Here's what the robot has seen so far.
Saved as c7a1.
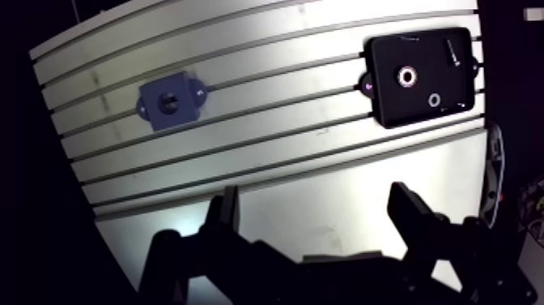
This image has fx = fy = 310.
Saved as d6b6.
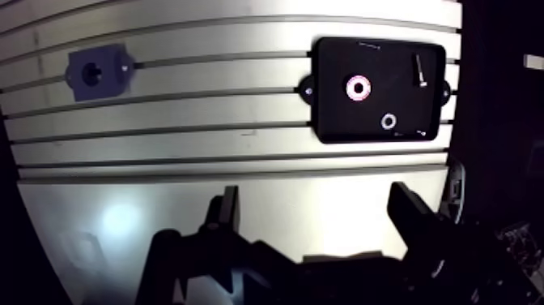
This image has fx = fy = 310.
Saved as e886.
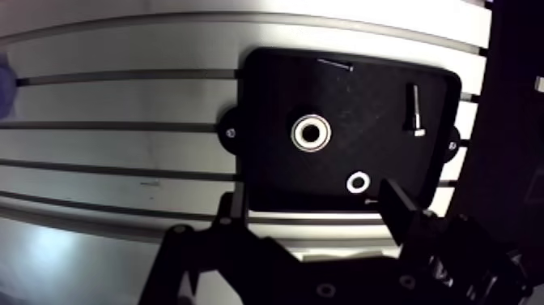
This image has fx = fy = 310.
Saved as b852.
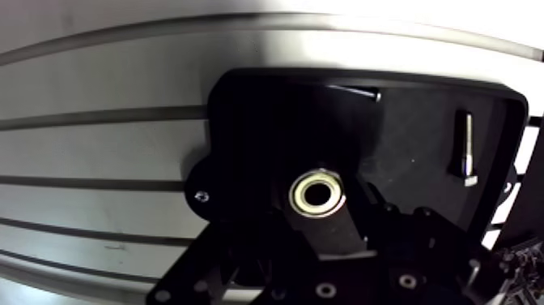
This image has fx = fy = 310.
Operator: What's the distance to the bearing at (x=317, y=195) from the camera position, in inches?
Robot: 7.2 inches
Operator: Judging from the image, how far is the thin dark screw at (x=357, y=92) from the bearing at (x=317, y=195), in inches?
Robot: 2.6 inches
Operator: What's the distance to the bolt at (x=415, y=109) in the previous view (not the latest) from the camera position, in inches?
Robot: 10.0 inches
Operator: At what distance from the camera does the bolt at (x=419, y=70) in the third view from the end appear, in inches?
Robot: 15.6 inches
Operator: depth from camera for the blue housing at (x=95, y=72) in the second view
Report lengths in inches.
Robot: 15.9 inches
